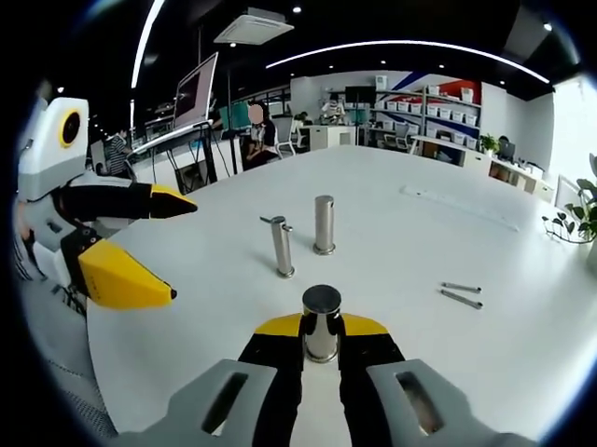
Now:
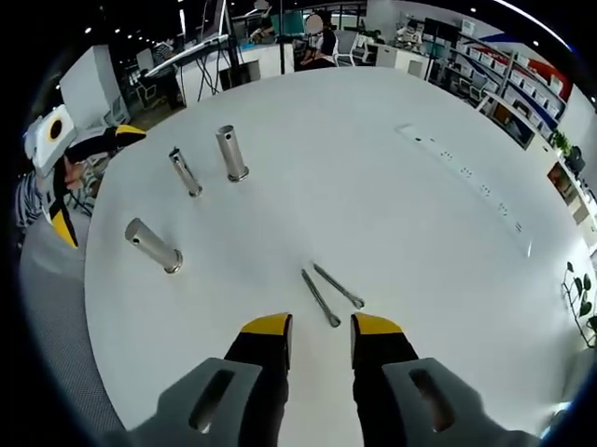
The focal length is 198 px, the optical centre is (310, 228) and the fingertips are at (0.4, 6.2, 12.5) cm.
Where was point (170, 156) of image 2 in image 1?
[273, 224]
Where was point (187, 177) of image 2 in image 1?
[285, 253]
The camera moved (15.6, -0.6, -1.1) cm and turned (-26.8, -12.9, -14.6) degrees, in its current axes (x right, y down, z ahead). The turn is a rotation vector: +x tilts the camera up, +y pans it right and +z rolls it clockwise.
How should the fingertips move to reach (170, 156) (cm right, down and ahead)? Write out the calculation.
Same point in image 1: (273, 224)
Lens distortion: too large to triangulate
Estimated depth ≈ 15.2 cm
Right of the camera ≈ -14.0 cm
Down from the camera ≈ -7.1 cm
Offset = (right, down, depth) - fingertips = (-14.0, -7.1, 15.2) - (0.4, 6.2, 12.5) = (-14.4, -13.3, 2.7) cm
If I closed now, would that point be between the fingertips? no
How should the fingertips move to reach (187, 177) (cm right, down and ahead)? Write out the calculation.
Same point in image 1: (285, 253)
Lens distortion: too large to triangulate
Estimated depth ≈ 17.9 cm
Right of the camera ≈ -13.4 cm
Down from the camera ≈ -5.5 cm
Offset = (right, down, depth) - fingertips = (-13.4, -5.5, 17.9) - (0.4, 6.2, 12.5) = (-13.8, -11.7, 5.4) cm
If I closed now, would that point be between the fingertips? no
